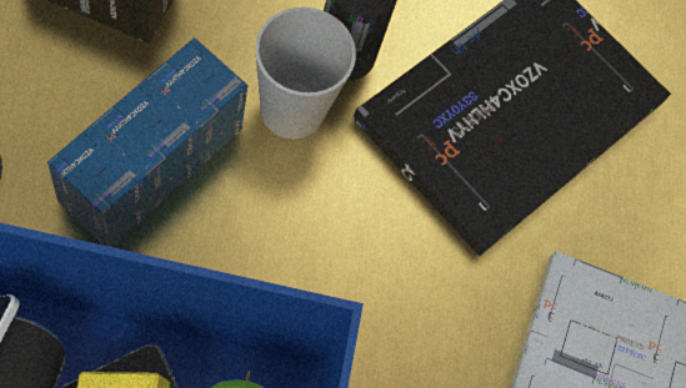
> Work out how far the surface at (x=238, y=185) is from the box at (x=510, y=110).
Looks like 10.3 in.
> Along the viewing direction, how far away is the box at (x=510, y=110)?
Depth: 40.4 in.
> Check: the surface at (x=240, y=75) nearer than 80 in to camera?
yes
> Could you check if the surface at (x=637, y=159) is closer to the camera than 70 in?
yes
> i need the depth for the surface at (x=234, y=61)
Roughly 40.5 in.
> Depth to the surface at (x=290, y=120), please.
37.8 in or so.
